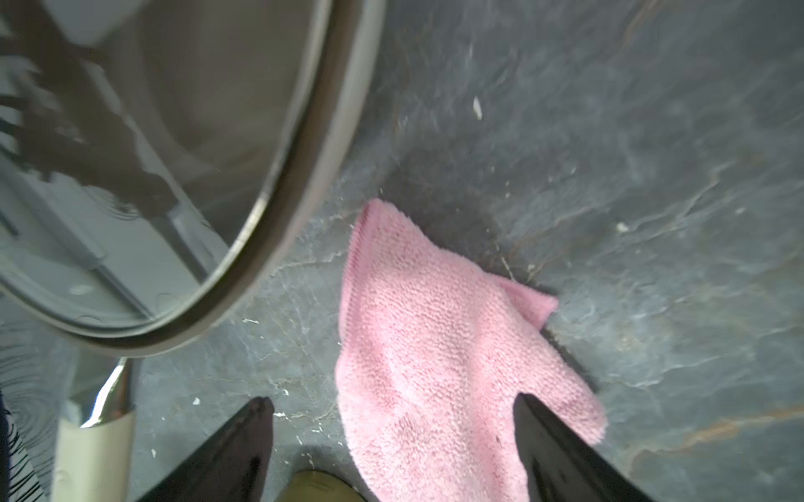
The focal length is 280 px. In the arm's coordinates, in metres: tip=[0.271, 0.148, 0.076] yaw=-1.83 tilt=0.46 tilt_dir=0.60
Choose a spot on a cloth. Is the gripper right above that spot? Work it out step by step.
Cloth: at (434, 326)
Where the gripper would land: (425, 353)
Offset right in the image: about 0.003 m
Offset up in the image: about 0.012 m
Image right, in the arm's axes = (cos(yaw), sin(yaw)) = (cos(-1.83), sin(-1.83)) = (-0.256, -0.967)
Image up, in the arm's axes = (-sin(yaw), cos(yaw)) = (0.967, -0.256)
Move = offset right * image right + offset up * image up = 0.003 * (-0.256, -0.967) + 0.012 * (0.967, -0.256) = (0.011, -0.006) m
Goal = tip + move = (0.271, 0.148) + (0.011, -0.006) = (0.282, 0.142) m
Distance to move = sqrt(0.011^2 + (-0.006)^2) = 0.013 m
Lined up (within 0.02 m)? 0.013 < 0.02, so yes
